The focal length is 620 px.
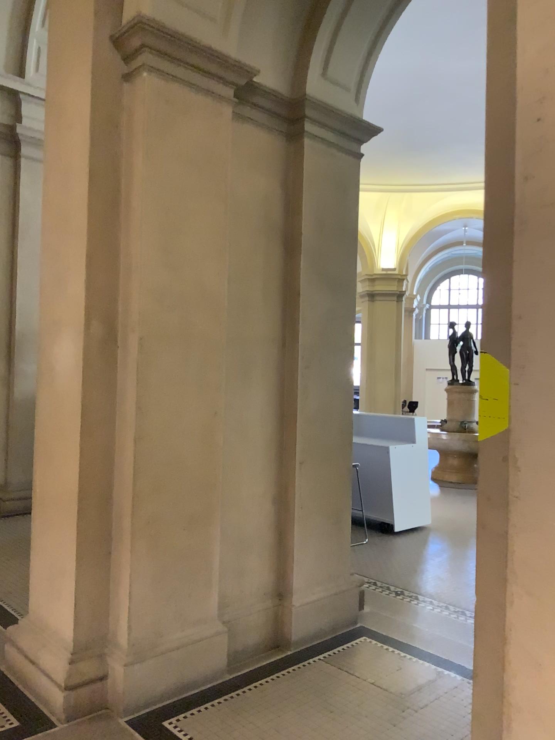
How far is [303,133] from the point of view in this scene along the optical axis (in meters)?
3.73

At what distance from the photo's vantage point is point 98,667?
9.43 feet

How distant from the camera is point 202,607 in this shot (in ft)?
10.3

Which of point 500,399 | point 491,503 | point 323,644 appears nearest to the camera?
point 491,503

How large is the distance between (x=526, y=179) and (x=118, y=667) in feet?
8.76

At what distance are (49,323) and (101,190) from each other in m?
0.70

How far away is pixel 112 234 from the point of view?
299cm

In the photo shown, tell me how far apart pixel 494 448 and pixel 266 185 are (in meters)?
2.57

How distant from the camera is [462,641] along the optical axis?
12.0ft

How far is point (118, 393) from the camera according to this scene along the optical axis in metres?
3.00

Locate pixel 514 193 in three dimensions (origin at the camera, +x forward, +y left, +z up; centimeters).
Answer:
(141, -55, 39)

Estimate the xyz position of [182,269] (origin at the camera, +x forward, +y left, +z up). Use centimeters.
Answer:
(305, 47, 46)

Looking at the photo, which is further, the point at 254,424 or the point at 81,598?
the point at 254,424

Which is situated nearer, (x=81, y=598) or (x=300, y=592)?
(x=81, y=598)

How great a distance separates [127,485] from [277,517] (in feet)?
3.50

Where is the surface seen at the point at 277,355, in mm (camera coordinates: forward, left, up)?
(3688, -7, 38)

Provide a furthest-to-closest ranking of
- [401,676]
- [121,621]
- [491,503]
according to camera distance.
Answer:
[401,676] > [121,621] > [491,503]

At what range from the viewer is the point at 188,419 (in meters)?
3.09

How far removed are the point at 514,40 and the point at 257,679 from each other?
306 cm

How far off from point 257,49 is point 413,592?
3.74m

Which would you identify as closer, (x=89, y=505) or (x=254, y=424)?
(x=89, y=505)

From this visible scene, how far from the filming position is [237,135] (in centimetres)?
343

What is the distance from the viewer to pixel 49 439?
9.88 feet
